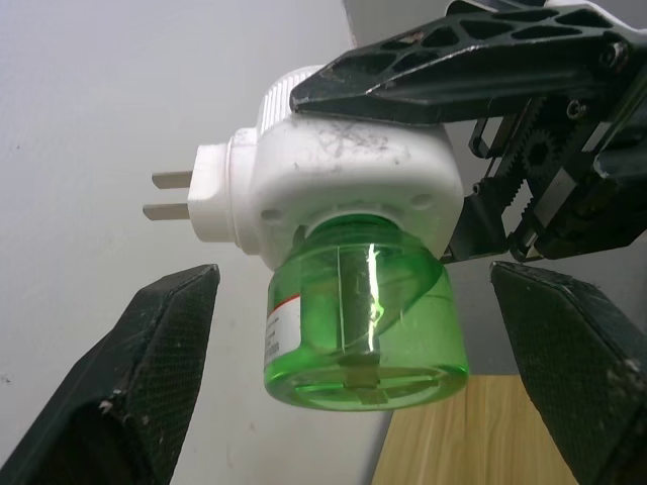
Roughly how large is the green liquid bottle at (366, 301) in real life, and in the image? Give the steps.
Real size ≈ 4.8 cm
Edge pixels: (366, 215), (366, 409)
Size in pixels = 409 − 215 = 194 px
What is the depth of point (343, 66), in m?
0.089
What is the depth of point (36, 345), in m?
0.185
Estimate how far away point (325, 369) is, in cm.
7.9
